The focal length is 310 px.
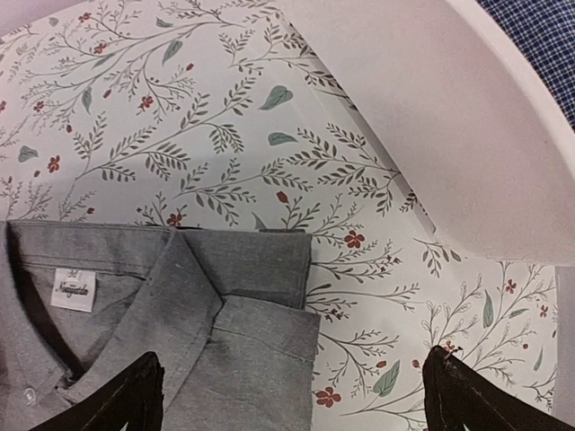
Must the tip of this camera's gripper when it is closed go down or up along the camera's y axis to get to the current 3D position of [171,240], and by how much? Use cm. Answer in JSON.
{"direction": "up", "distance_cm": 3.9}

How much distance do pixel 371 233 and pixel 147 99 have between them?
8.83 inches

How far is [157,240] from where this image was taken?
15.1 centimetres

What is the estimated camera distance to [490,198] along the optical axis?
0.446 feet

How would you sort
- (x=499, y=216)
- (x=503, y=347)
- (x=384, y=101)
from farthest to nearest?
(x=503, y=347)
(x=384, y=101)
(x=499, y=216)

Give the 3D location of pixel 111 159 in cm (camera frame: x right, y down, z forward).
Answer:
(-15.2, -4.7, 23.0)

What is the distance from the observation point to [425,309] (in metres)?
0.224

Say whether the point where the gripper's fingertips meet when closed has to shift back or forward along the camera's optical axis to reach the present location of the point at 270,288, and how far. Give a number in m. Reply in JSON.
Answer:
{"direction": "forward", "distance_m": 0.059}

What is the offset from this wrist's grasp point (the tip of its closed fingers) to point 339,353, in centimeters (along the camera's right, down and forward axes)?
(3.7, 5.4, 12.1)

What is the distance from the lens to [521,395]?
0.212 meters

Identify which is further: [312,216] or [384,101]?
[312,216]

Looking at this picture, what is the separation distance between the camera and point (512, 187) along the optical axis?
0.113 meters

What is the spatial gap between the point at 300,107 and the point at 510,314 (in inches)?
10.76

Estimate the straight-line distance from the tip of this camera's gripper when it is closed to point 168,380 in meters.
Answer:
0.085

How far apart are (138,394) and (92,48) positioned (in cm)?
33.7

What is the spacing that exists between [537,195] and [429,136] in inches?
2.93

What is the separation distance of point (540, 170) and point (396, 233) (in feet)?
0.484

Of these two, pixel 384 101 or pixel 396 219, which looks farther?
pixel 396 219

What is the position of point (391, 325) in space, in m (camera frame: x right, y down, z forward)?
(0.080, 0.087, 0.220)

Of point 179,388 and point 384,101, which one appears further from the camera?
point 384,101

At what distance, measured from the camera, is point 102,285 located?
0.144 metres

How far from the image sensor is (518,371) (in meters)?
0.217

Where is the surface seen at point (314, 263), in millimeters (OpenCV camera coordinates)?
(19, 37, 226)

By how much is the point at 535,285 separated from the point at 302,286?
10.09 inches

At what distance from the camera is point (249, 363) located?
0.143 m

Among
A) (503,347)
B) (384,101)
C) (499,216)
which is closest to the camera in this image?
(499,216)

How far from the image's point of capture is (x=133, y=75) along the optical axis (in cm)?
24.6
